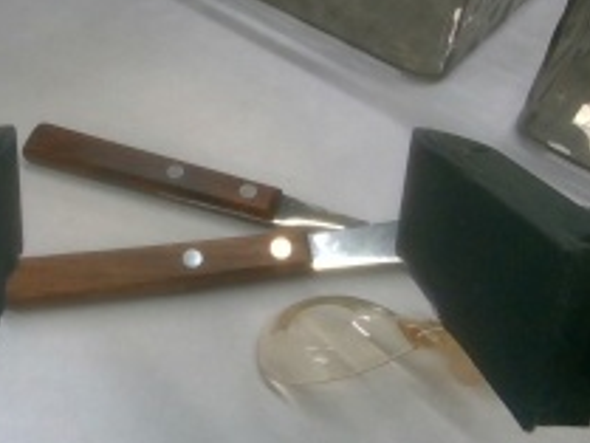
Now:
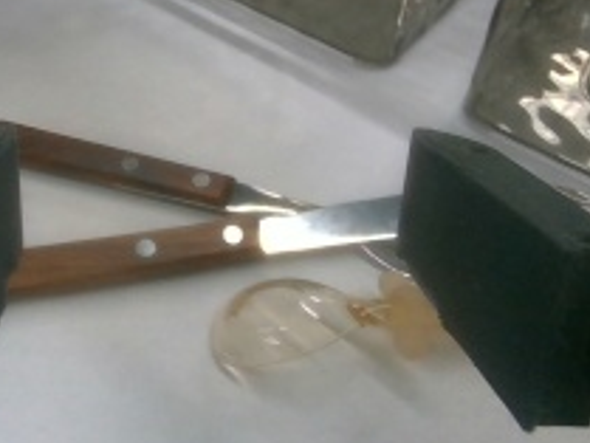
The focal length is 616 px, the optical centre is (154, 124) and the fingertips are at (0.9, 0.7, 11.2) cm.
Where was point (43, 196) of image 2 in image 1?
[88, 201]
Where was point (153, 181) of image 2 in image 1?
[199, 191]
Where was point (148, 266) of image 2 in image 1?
[195, 277]
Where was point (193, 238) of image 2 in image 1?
[240, 250]
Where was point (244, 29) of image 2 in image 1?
[288, 38]
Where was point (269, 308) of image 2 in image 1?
[318, 326]
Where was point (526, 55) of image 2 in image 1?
[584, 74]
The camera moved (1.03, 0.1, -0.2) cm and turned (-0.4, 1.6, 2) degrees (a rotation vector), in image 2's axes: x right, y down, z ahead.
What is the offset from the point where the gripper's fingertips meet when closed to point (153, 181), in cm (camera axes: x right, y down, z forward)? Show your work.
Match in image 1: (199, 191)
Lens distortion: small
Corrected for the turn = (199, 191) rotated by (0.4, -1.6, -2) degrees = (184, 185)
Parallax in x = 184 - 153 = 31 px
Pixels from centre = 184 - 154 = 30 px
Depth = (focal length * move right - pixels from centre * move ahead) / parallax = (616 * 1.03 - 30 * (-0.2)) / 31 = (634.48 - (-6)) / 31 = 640.48 / 31 = 20.7 cm
Right of the camera = (x - centre x) * depth / focal length = (153 - 154) * 20.7 / 616 = 0.0 cm
Down from the camera = (y - centre y) * depth / focal length = (181 - 124) * 20.7 / 616 = 1.9 cm
From the fingertips = (right, down, depth) - fingertips = (0.0, 1.9, 20.7) - (0.9, 0.7, 11.2) = (-0.9, 1.2, 9.5) cm
Is that point where the fingertips would close? no
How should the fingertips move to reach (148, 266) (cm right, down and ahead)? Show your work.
Match in image 1: (195, 277)
Lens distortion: small
Corrected for the turn = (195, 277) rotated by (0.4, -1.6, -2) degrees = (183, 271)
Parallax in x = 183 - 148 = 35 px
Pixels from centre = 183 - 154 = 29 px
Depth = (focal length * move right - pixels from centre * move ahead) / parallax = (616 * 1.03 - 29 * (-0.2)) / 35 = (634.48 - (-5.8)) / 35 = 640.28 / 35 = 18.3 cm
Right of the camera = (x - centre x) * depth / focal length = (148 - 154) * 18.3 / 616 = -0.2 cm
Down from the camera = (y - centre y) * depth / focal length = (266 - 124) * 18.3 / 616 = 4.2 cm
From the fingertips = (right, down, depth) - fingertips = (-0.2, 4.2, 18.3) - (0.9, 0.7, 11.2) = (-1.1, 3.5, 7.1) cm
Is that point where the fingertips would close? no
